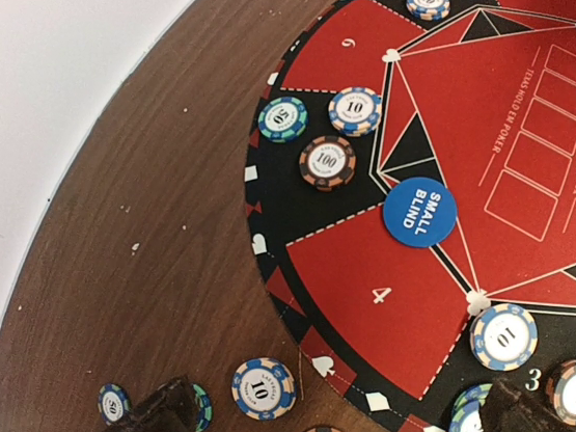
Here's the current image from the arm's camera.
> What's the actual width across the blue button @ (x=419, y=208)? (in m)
About 0.048m, judging by the image.
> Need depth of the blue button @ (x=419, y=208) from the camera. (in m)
0.225m, roughly.
